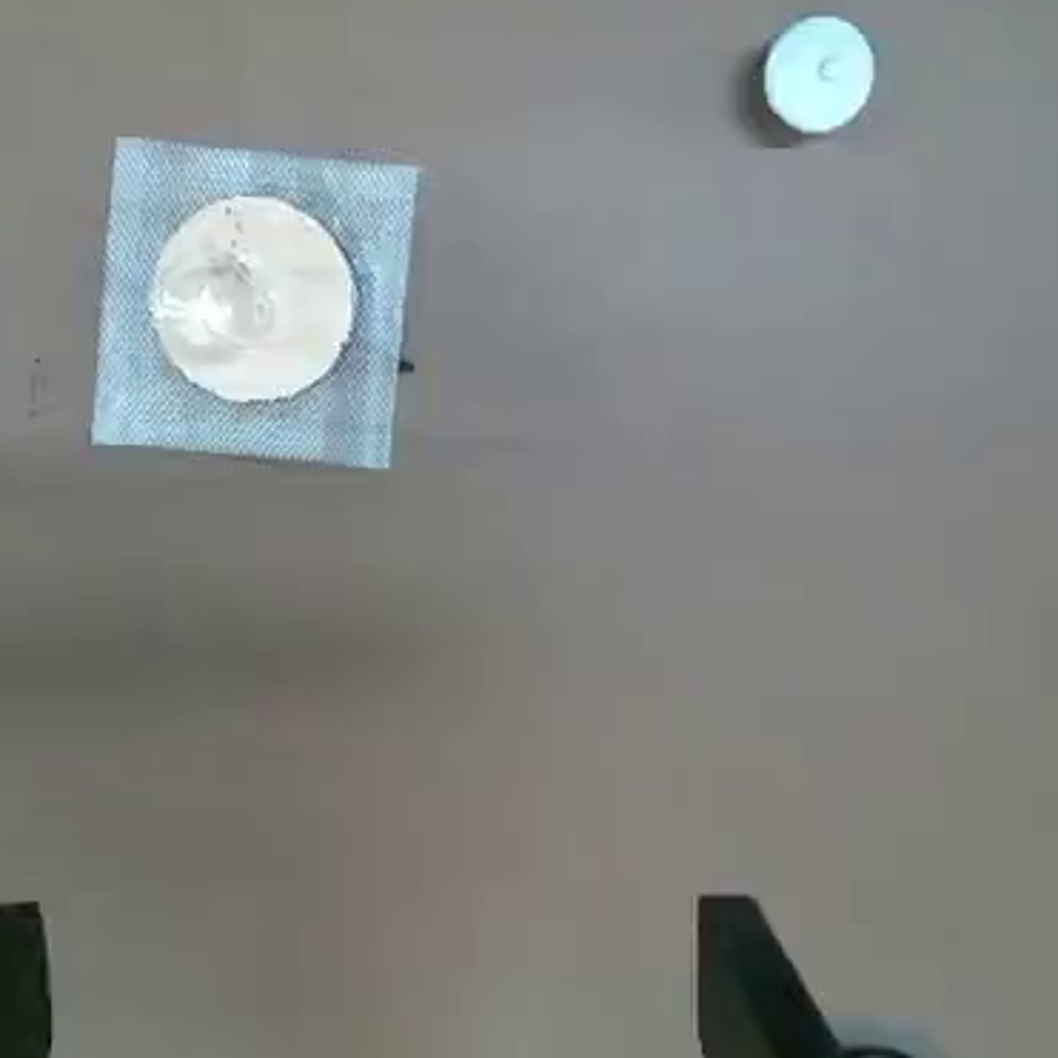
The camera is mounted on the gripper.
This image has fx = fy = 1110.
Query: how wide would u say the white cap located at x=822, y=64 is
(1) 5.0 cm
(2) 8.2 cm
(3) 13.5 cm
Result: 1
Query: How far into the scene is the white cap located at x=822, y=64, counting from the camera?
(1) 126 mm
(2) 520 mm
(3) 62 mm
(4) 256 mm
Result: 2
